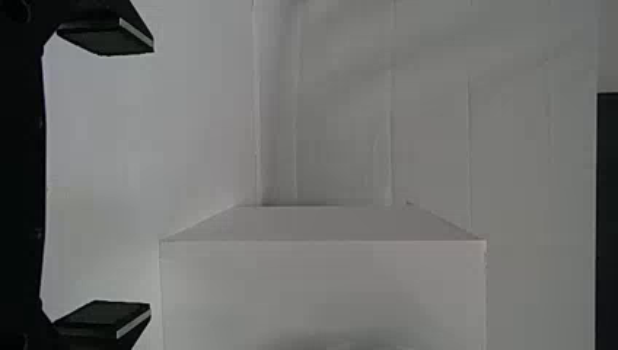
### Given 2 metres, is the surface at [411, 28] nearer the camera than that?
yes

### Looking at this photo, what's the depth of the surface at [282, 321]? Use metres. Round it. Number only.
0.39

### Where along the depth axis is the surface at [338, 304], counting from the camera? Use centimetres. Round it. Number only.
39

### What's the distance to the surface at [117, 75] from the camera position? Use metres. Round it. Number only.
0.33

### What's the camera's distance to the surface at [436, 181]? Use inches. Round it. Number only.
37

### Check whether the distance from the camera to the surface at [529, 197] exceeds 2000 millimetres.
no

